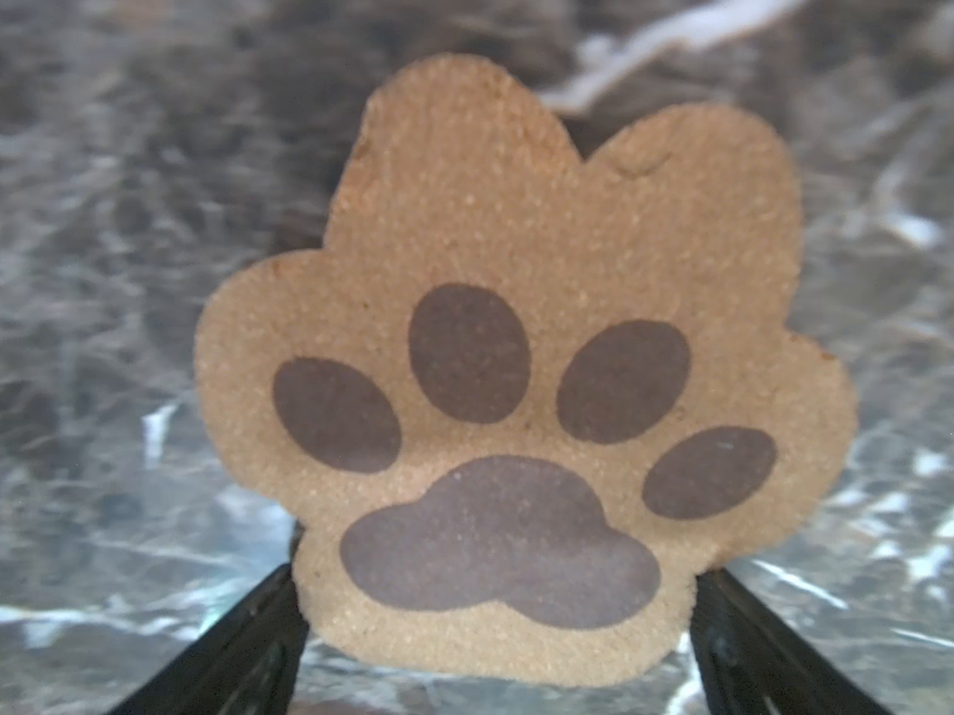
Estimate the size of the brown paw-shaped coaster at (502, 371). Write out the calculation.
Actual size ≈ 11.4 cm
Opposite edges: (202, 317), (848, 443)
Apparent size = √((848 − 202)² + (443 − 317)²) = 658 px
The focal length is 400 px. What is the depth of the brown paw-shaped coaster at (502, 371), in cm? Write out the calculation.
Distance from the camera = focal length × actual size ÷ apparent size = 400 × 11.4 ÷ 658 = 6.9 cm
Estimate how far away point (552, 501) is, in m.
0.078
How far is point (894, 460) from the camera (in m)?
0.083
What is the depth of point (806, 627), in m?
0.102
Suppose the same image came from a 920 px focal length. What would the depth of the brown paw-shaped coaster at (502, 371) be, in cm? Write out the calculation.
Distance from the camera = focal length × actual size ÷ apparent size = 920 × 11.4 ÷ 658 = 15.9 cm
